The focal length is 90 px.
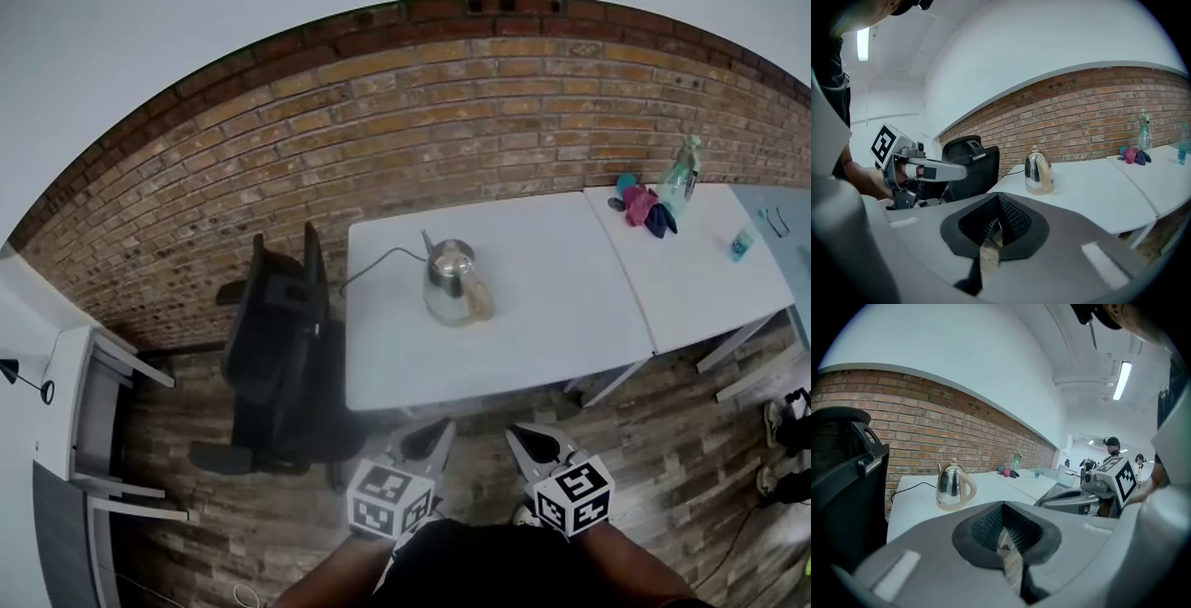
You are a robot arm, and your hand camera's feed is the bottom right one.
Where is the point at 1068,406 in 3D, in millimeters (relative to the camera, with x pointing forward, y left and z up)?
(2945, -2657, 2054)

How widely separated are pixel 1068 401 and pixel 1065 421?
82.8 centimetres

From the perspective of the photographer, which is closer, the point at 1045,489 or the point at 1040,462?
the point at 1045,489

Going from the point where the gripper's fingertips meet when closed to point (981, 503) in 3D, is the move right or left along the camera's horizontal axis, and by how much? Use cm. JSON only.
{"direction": "left", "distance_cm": 13.8}

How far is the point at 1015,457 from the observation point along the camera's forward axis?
1.11 meters

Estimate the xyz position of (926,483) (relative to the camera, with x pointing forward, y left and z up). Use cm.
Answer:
(47.1, 50.5, -18.1)

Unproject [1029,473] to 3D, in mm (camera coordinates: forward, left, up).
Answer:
(1307, -391, -271)

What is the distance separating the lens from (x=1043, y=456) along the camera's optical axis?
2.29 m

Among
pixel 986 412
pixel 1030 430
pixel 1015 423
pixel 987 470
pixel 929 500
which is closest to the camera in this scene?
pixel 929 500

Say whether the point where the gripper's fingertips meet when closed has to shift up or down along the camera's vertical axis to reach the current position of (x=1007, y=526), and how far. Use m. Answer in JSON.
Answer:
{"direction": "down", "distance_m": 0.032}

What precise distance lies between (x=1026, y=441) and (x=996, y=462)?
706mm

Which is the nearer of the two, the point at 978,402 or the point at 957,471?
the point at 957,471

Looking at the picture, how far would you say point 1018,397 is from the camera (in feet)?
3.00

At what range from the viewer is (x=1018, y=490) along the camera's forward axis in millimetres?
721

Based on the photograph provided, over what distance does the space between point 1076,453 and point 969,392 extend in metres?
6.95

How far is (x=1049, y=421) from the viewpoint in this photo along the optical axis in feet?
5.74

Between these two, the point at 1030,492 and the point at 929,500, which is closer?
the point at 929,500

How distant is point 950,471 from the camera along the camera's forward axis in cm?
35.7

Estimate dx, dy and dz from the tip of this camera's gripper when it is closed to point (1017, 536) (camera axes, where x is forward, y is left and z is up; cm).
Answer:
(-3.4, -0.6, -3.3)

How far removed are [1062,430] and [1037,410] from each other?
2.30 meters

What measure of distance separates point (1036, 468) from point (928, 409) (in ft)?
6.91

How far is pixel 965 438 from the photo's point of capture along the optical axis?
753 mm

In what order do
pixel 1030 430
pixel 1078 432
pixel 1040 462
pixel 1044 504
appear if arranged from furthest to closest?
pixel 1078 432
pixel 1040 462
pixel 1030 430
pixel 1044 504

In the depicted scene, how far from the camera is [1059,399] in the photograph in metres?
2.10

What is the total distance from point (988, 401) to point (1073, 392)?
3058mm

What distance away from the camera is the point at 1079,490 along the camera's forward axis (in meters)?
0.15

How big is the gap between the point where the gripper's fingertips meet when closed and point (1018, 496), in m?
0.59
